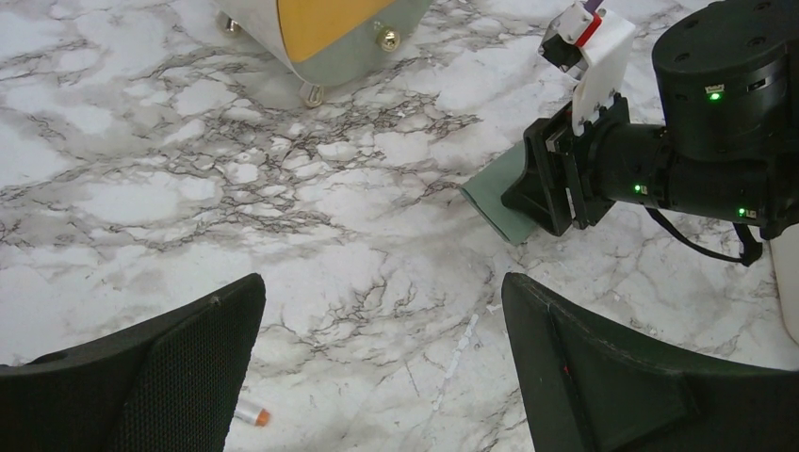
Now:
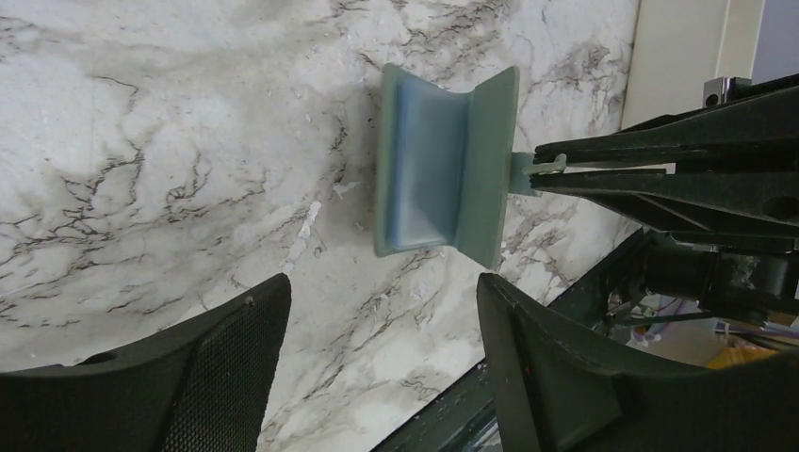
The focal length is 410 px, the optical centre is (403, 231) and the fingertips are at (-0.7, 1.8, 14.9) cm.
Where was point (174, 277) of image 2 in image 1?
[394, 347]
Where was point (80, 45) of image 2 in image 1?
[369, 237]
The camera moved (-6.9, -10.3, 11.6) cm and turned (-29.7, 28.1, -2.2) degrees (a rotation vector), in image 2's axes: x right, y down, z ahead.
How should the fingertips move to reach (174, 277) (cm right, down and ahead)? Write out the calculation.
Same point in image 1: (394, 347)
Lens distortion: small
With the camera's turn undone = (394, 347) rotated by (29.7, -28.1, 2.2) degrees = (168, 121)
Shift in y = 121 - 277 = -156 px
Pixels from centre = 121 - 231 = -110 px
Depth = (focal length * move down - pixels from centre * move ahead) / shift = (410 * (-10.3) - (-110) * 11.6) / (-156) = (-4223 - (-1276)) / (-156) = -2947 / (-156) = 18.9 cm
Right of the camera = (x - centre x) * depth / focal length = (174 - 403) * 18.9 / 410 = -10.6 cm
Down from the camera = (y - centre y) * depth / focal length = (277 - 231) * 18.9 / 410 = 2.1 cm
From the fingertips = (right, down, depth) - fingertips = (-10.6, 2.1, 18.9) - (-0.7, 1.8, 14.9) = (-9.9, 0.3, 4.0) cm
Is that point where the fingertips would close? no
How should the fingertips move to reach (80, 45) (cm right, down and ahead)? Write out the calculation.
Same point in image 1: (369, 237)
Lens distortion: small
With the camera's turn undone = (369, 237) rotated by (29.7, -28.1, 2.2) degrees = (111, -32)
Shift in y = -32 - 45 = -77 px
Pixels from centre = -32 - 231 = -263 px
Depth = (focal length * move down - pixels from centre * move ahead) / shift = (410 * (-10.3) - (-263) * 11.6) / (-77) = (-4223 - (-3050.8)) / (-77) = -1172.2 / (-77) = 15.2 cm
Right of the camera ~ -12.1 cm
Down from the camera ~ -7.0 cm
From the fingertips = (right, down, depth) - fingertips = (-12.1, -7.0, 15.2) - (-0.7, 1.8, 14.9) = (-11.4, -8.8, 0.3) cm
Is that point where the fingertips would close? no
